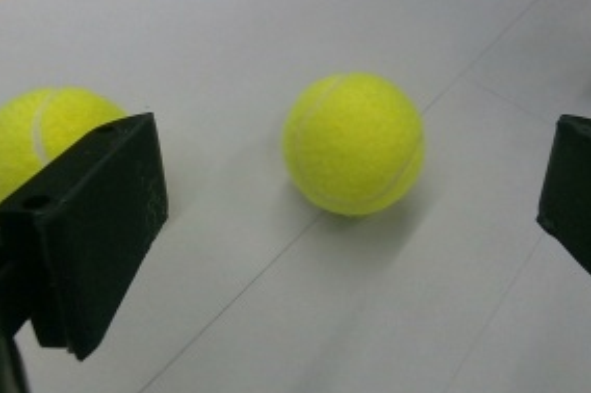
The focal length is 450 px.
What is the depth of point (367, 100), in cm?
18.9
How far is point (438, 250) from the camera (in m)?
0.221
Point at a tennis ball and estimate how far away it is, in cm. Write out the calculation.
Location: (352, 148)
Edges: (353, 73), (353, 215)
Span in the image = 215 − 73 = 142 px
True span ≈ 6.2 cm
Depth = focal length × true span ÷ span in the image = 450 × 6.2 ÷ 142 = 19.6 cm
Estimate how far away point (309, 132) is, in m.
0.190
